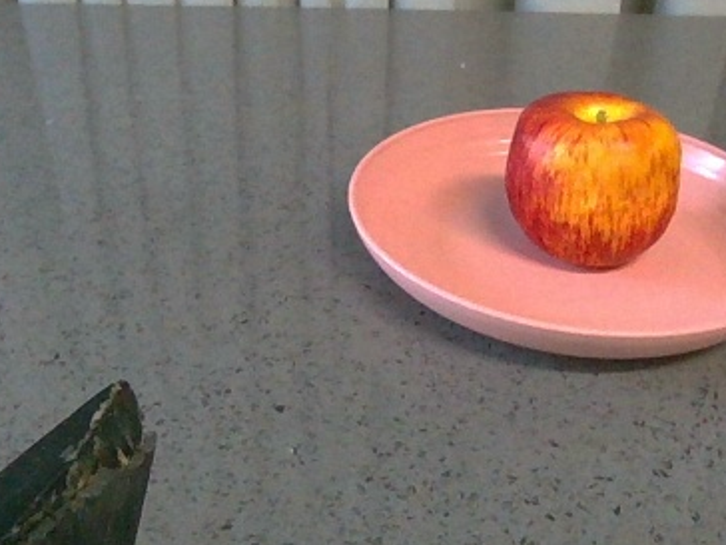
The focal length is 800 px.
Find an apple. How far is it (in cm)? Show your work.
Position in the image: (595, 154)
Endpoints: (505, 179), (679, 179)
Size in the image = 679 − 505 = 174 px
Real size ≈ 6.8 cm
Depth = focal length × real size ÷ size in the image = 800 × 6.8 ÷ 174 = 31.3 cm
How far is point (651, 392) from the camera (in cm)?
27.8
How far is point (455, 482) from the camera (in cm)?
24.0
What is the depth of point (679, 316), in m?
0.31
